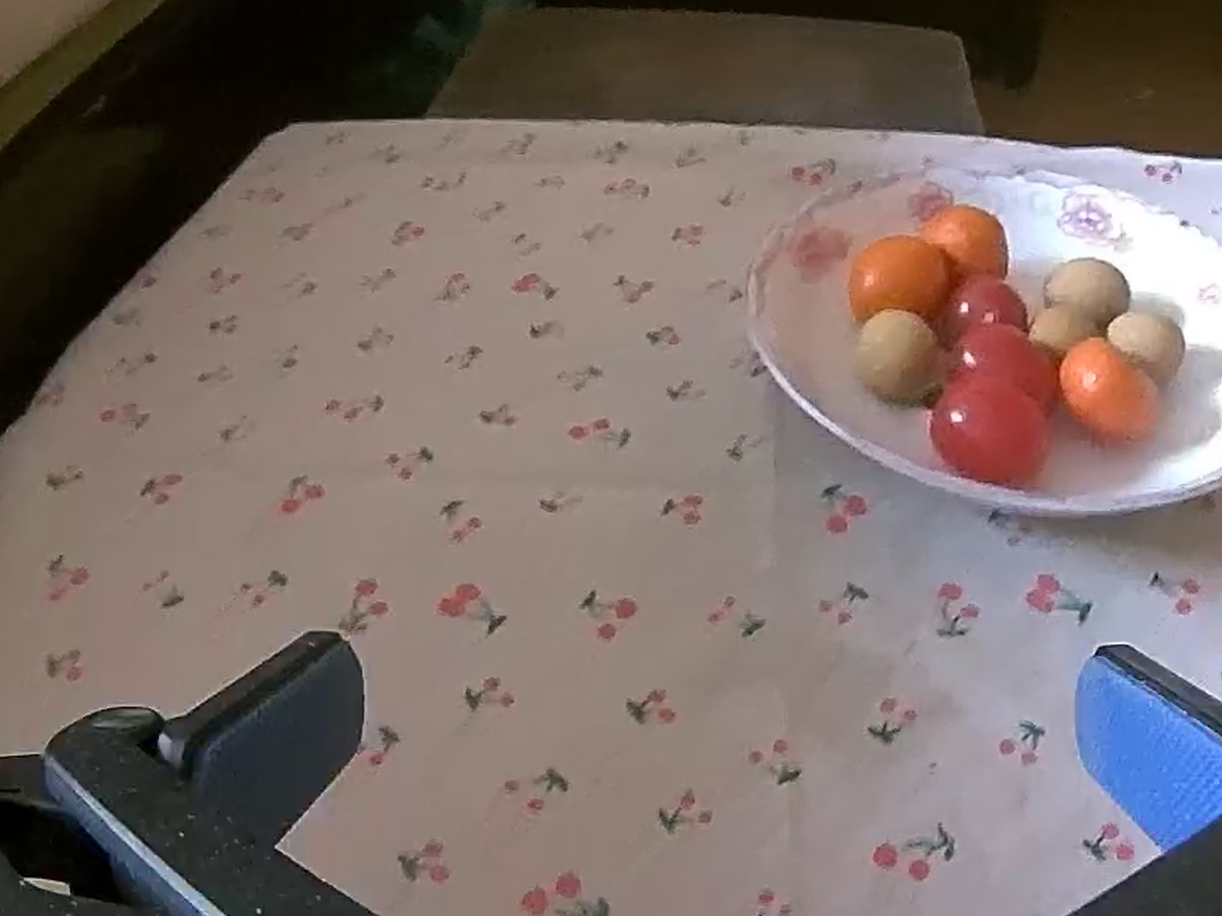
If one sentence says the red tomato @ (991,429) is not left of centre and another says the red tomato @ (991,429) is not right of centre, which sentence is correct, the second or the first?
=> the first
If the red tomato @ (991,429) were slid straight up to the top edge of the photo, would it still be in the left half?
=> no
